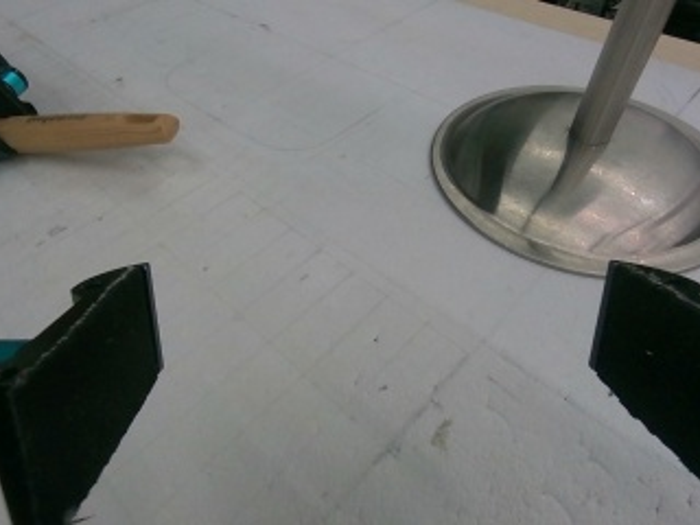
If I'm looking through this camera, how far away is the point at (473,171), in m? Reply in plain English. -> Looking through the camera, the point at (473,171) is about 0.243m away.
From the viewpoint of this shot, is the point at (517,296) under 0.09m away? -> Nope
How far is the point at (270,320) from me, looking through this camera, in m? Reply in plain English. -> The point at (270,320) is at a depth of 0.191m.
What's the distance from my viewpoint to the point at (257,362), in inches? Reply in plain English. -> The distance between the lens and the point at (257,362) is 7.0in.
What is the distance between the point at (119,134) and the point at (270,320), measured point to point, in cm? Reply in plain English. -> A straight line from the point at (119,134) to the point at (270,320) would be 14.1cm long.
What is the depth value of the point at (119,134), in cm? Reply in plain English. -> The estimated depth of the point at (119,134) from the camera is 24.7cm.
